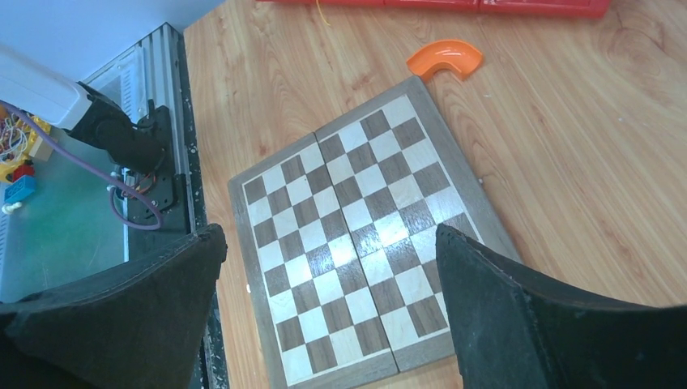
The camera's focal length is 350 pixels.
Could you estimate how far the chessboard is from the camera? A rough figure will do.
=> 40 centimetres.
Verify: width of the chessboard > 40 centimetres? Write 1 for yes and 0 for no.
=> 0
